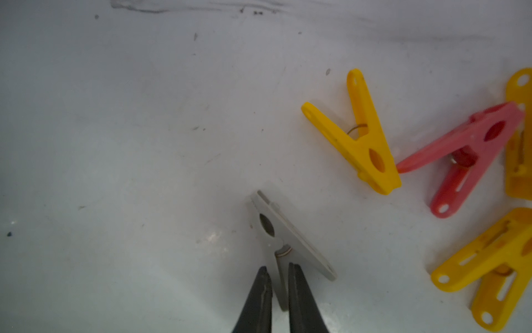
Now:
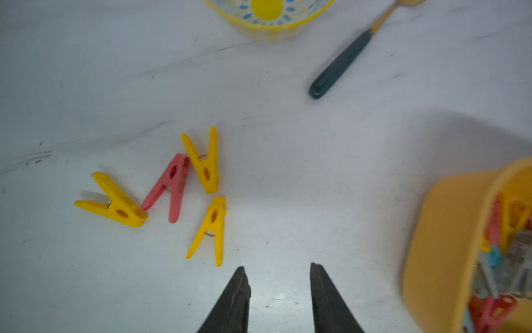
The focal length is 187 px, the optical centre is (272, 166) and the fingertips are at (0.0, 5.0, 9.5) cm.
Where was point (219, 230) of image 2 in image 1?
[523, 270]
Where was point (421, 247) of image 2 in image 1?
out of view
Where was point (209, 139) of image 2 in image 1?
out of view
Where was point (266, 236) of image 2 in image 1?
out of view
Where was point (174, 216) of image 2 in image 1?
[446, 206]
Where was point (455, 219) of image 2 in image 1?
out of view
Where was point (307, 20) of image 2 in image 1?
out of view
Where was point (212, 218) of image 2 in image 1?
[524, 249]
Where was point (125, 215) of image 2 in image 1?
[380, 166]
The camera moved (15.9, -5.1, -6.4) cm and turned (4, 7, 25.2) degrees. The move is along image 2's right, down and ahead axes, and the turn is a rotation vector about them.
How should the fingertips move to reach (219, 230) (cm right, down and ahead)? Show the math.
Match in image 1: (523, 270)
Lens distortion: small
Without the rotation = (523, 270) rotated by (-4, -7, -25.2) degrees = (491, 171)
Shift in x = 491 - 219 = 272 px
Pixels from centre = 491 - 272 = 219 px
Depth = (focal length · move right - pixels from centre · move ahead) / shift = (187 · 15.9 - 219 · (-6.4)) / 272 = (2973.3 - (-1401.6)) / 272 = 4374.9 / 272 = 16.1 cm
Right of the camera ≈ -4.7 cm
Down from the camera ≈ 5.1 cm
Offset = (right, down, depth) - fingertips = (-4.7, 5.1, 16.1) - (0.0, 5.0, 9.5) = (-4.7, 0.1, 6.6) cm
If I closed now, would that point be between the fingertips? no
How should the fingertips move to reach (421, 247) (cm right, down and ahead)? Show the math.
Match in image 1: out of view, so can't triangulate
Depth by eye ≈ 16.7 cm
Right of the camera ≈ 13.3 cm
Down from the camera ≈ 6.7 cm
Offset = (right, down, depth) - fingertips = (13.3, 6.7, 16.7) - (0.0, 5.0, 9.5) = (13.3, 1.7, 7.2) cm
If I closed now, would that point be between the fingertips? no
